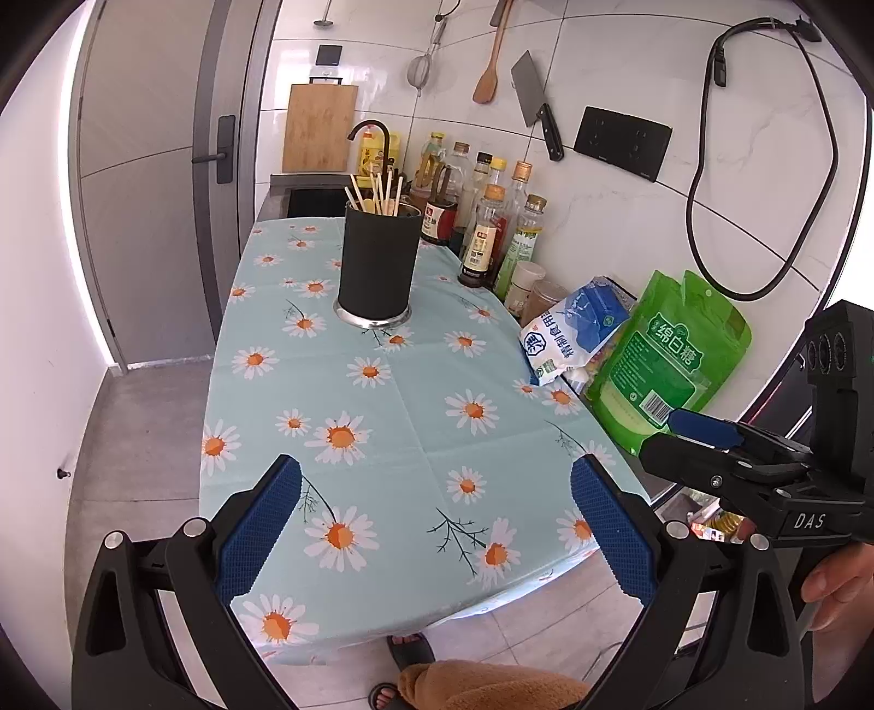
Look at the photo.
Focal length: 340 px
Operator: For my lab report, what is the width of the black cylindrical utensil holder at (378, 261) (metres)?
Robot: 0.102 m
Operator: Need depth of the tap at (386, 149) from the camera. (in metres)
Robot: 1.007 m
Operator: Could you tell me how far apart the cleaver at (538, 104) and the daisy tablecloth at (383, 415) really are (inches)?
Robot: 24.3 in
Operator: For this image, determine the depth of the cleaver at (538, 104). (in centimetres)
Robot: 48.0 cm
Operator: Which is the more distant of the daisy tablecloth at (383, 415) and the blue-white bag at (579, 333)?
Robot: the blue-white bag
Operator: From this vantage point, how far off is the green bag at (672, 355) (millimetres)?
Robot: 334 mm
